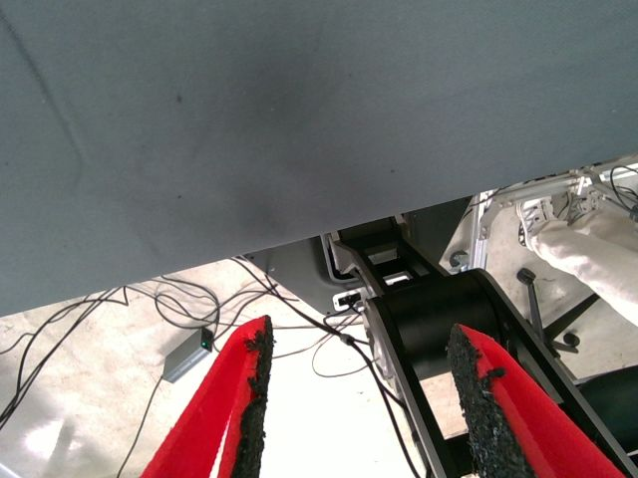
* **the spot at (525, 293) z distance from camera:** 155.6 cm
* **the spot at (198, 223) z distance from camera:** 19.0 cm
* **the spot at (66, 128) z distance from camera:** 15.6 cm
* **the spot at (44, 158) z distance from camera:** 16.0 cm
